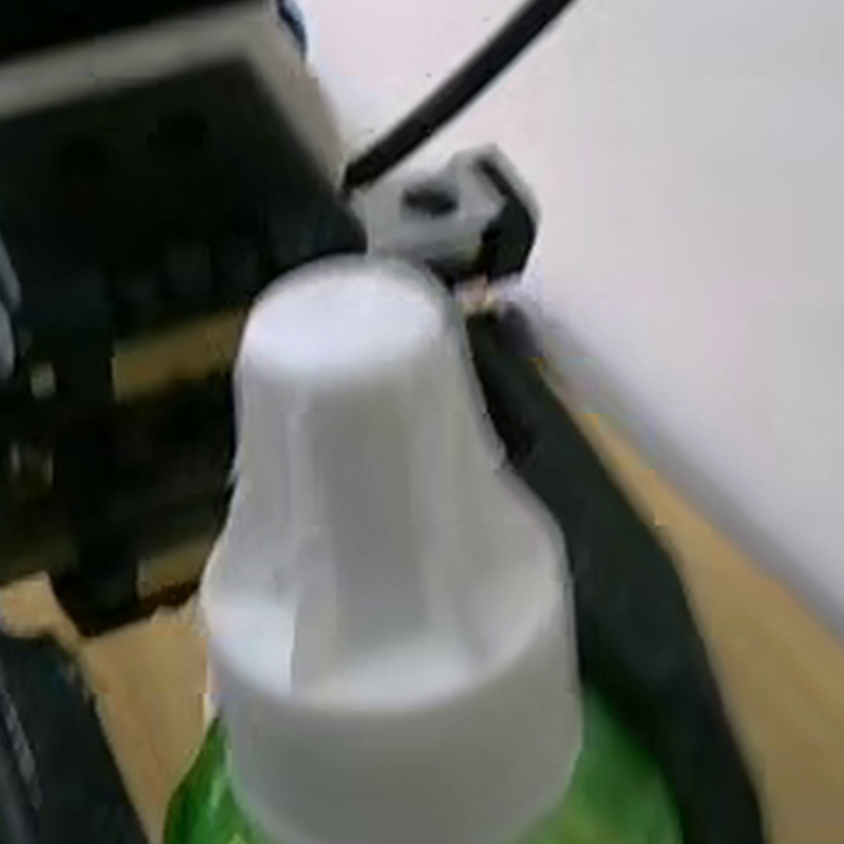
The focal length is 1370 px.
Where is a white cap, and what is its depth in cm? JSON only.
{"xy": [383, 590], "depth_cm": 9.2}
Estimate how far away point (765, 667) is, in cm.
34.5
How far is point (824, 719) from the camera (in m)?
0.33
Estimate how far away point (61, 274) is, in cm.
13.2
